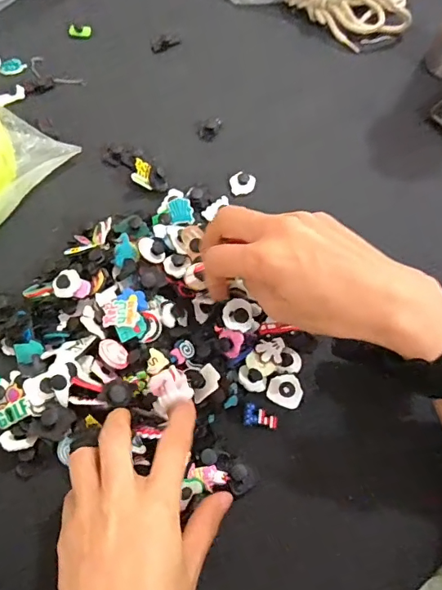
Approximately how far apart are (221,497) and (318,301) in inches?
5.37

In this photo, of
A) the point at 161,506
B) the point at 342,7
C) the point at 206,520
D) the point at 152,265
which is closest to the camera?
the point at 161,506

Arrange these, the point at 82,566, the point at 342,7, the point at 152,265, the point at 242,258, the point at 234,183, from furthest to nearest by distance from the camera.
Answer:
the point at 342,7 → the point at 234,183 → the point at 152,265 → the point at 242,258 → the point at 82,566

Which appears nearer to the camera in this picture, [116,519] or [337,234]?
[116,519]

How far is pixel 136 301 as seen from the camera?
0.356 m

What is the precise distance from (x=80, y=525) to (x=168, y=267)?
8.50 inches

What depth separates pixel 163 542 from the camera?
0.741 ft

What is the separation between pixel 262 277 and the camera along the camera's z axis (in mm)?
296

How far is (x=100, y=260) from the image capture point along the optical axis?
0.378m

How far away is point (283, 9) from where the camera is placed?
593mm

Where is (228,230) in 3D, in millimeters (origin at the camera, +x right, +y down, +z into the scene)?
(3, -41, 318)

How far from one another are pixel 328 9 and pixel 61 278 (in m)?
0.432

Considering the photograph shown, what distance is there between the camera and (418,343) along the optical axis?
0.282m

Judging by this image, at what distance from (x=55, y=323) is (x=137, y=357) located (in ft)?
0.252

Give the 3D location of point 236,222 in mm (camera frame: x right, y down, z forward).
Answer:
(9, -45, 311)

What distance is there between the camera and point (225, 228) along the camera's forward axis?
32.0 centimetres

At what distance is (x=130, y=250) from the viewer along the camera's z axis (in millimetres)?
385

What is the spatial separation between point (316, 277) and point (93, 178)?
264 mm

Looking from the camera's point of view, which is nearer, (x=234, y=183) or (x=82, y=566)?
(x=82, y=566)

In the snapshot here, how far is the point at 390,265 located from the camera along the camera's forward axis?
300 mm

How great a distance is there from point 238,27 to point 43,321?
426 mm

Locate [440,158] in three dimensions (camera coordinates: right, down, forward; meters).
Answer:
(0.221, -0.135, 0.523)

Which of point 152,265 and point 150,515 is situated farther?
point 152,265
